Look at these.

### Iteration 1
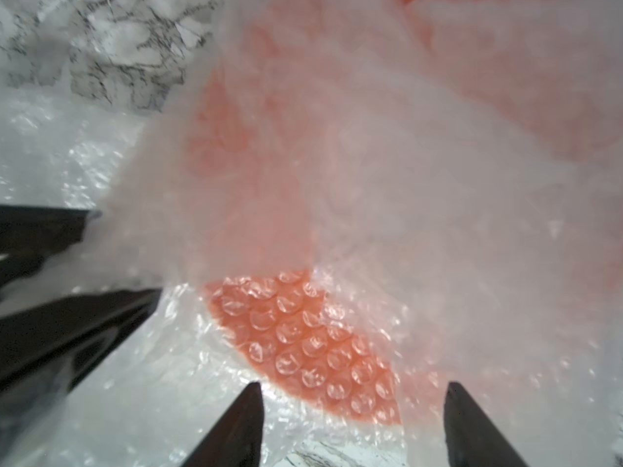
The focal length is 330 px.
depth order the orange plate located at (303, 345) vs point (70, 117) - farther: point (70, 117)
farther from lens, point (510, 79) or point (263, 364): point (263, 364)

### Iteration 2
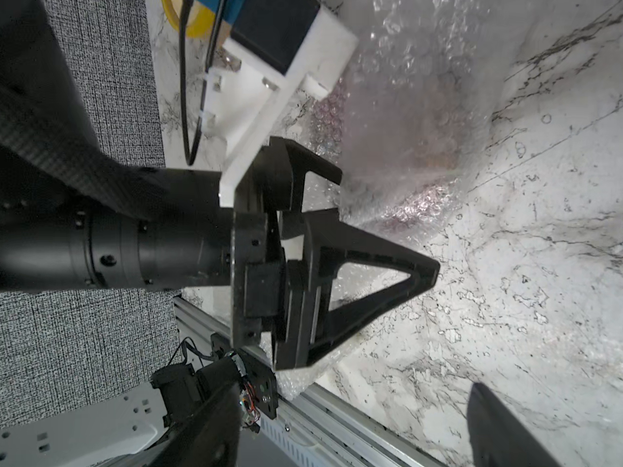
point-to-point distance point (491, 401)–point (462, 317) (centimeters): 19.2
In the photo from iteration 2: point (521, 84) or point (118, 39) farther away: point (118, 39)

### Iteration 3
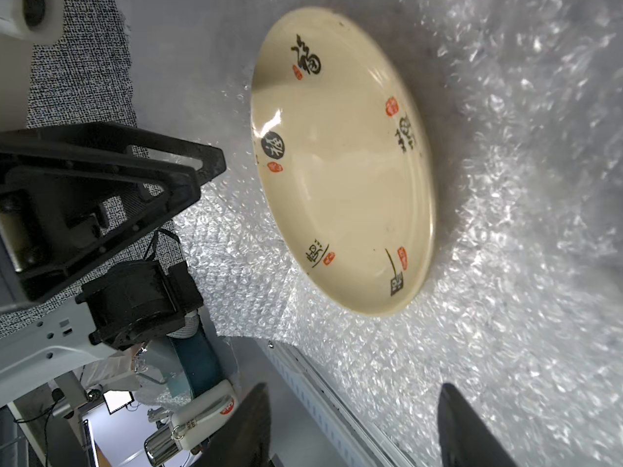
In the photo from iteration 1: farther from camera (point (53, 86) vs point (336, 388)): point (53, 86)
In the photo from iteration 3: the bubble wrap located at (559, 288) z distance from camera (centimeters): 11.0

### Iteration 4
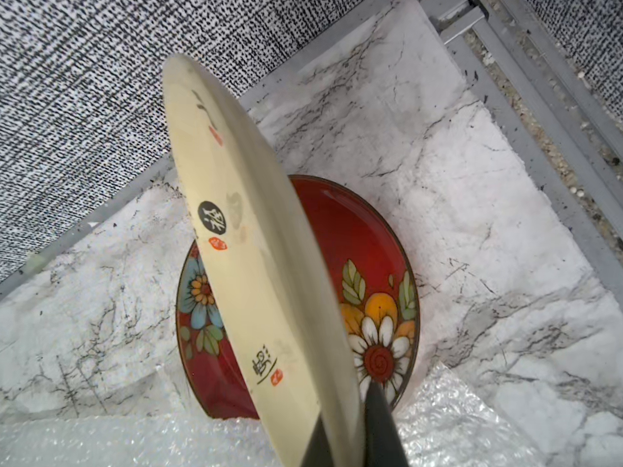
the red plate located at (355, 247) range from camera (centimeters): 20.0
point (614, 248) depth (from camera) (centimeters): 16.8
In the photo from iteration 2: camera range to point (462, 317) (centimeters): 25.4
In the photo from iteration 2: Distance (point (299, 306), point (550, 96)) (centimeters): 19.4
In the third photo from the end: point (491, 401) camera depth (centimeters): 8.0
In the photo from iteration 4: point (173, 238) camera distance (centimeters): 28.5
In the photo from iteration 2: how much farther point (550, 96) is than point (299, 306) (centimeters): 4.6
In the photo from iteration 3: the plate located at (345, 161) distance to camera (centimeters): 18.0
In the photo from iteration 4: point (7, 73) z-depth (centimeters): 22.3
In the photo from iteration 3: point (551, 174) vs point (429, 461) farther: point (429, 461)
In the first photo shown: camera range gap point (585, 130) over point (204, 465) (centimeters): 3.4
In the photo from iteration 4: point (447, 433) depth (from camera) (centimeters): 19.2
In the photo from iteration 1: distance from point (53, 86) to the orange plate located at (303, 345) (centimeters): 19.7
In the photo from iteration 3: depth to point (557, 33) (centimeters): 8.7
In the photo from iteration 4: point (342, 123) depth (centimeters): 23.5
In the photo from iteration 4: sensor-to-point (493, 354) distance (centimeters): 18.5
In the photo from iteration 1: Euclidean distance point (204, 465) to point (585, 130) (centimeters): 14.6
